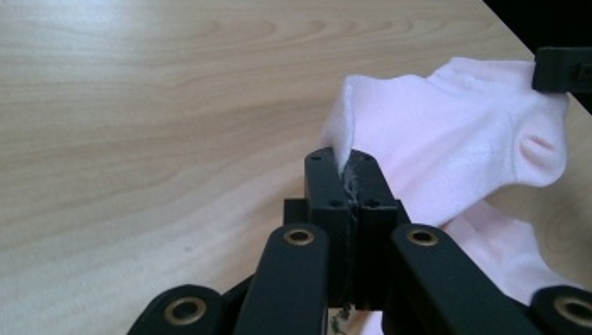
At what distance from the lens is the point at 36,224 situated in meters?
0.130

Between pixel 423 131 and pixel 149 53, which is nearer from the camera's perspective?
pixel 423 131

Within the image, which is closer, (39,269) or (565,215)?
(39,269)

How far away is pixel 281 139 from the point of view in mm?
201

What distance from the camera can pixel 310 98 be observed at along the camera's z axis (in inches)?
9.05

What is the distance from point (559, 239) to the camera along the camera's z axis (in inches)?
10.35

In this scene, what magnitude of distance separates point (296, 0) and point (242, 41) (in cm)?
8.2

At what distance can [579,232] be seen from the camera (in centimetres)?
28.0

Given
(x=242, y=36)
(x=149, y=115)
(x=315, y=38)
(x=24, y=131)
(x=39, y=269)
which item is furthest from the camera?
(x=315, y=38)

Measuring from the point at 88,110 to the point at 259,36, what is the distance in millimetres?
121

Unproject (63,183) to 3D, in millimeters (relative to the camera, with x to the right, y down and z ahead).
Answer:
(-89, 6, 141)

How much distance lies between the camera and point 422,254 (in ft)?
0.222

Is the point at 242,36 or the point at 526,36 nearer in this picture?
the point at 242,36

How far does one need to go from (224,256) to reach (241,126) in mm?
72

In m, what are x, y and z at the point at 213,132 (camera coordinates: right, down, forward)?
(-0.041, -0.017, 0.185)

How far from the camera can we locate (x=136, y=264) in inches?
5.37

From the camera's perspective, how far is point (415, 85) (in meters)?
0.183

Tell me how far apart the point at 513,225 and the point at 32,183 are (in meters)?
0.259

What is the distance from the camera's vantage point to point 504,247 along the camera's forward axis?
220 mm

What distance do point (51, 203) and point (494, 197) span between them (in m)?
0.261

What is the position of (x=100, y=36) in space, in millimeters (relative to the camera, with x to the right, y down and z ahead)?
(-99, -66, 187)

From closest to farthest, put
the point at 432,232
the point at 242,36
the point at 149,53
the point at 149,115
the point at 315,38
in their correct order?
the point at 432,232 < the point at 149,115 < the point at 149,53 < the point at 242,36 < the point at 315,38

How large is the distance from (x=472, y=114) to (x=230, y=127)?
123mm
